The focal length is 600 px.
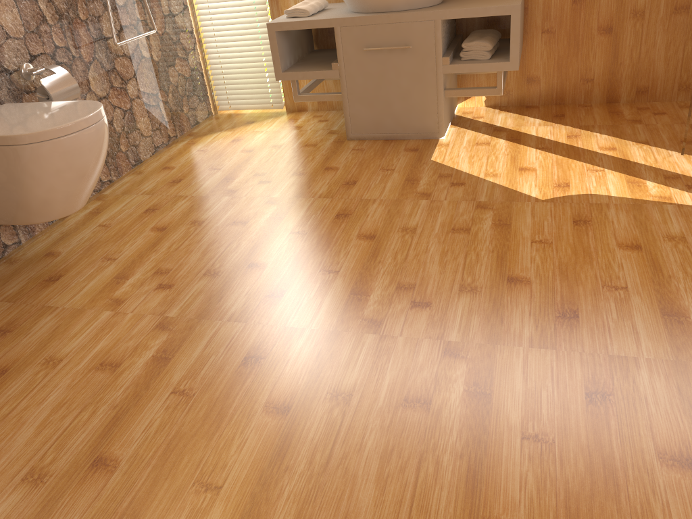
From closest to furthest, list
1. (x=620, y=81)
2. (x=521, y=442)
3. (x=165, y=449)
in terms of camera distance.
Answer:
1. (x=521, y=442)
2. (x=165, y=449)
3. (x=620, y=81)

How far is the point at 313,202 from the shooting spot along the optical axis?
2371 millimetres

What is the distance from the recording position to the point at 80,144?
74.3 inches

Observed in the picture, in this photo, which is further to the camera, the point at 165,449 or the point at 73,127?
the point at 73,127

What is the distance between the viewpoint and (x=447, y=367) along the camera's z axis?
1.45 metres

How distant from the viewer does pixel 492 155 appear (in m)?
2.59

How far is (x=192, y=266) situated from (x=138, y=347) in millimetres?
429

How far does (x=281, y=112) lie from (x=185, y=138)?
587 mm

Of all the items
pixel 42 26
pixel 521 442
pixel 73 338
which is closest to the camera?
pixel 521 442

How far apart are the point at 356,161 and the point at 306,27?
66cm

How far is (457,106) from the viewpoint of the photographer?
3.23m

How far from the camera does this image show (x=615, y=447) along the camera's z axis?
1.19 metres

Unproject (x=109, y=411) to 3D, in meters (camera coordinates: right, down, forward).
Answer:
(-0.57, 0.37, 1.45)

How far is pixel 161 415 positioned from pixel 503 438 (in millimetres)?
782

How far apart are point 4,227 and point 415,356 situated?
1646 mm

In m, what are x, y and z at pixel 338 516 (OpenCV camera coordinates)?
(-0.01, 0.48, 1.13)

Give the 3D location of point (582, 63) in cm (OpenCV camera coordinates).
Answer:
(116, -97, 295)

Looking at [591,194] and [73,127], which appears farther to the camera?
[591,194]

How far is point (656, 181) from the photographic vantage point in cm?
219

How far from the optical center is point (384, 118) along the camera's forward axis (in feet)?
9.37

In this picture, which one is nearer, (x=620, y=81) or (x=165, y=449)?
(x=165, y=449)

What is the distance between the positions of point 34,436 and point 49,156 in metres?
0.87

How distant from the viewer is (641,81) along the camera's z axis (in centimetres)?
292
